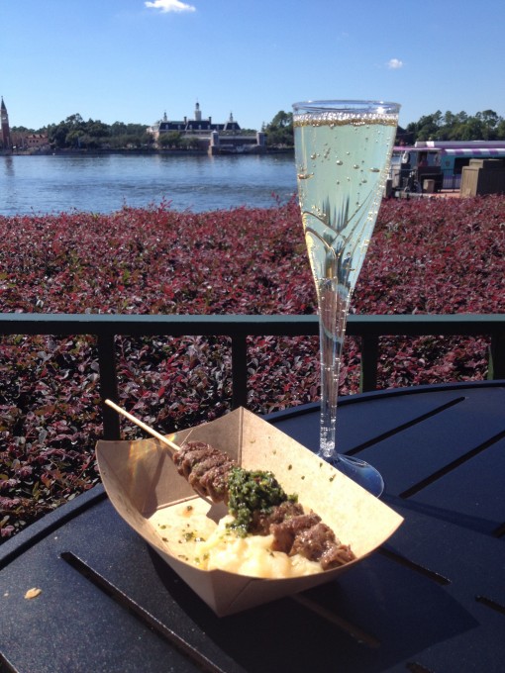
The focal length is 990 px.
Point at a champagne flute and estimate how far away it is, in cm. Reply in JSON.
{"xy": [341, 229], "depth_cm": 51.4}
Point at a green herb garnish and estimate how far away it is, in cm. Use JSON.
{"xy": [252, 496], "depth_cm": 45.3}
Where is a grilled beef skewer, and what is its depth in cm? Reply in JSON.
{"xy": [261, 519], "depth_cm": 45.1}
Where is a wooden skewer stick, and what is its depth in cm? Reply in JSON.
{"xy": [143, 426], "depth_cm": 48.8}
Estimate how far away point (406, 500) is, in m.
0.531
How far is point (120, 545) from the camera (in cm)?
48.6
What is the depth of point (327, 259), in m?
0.524
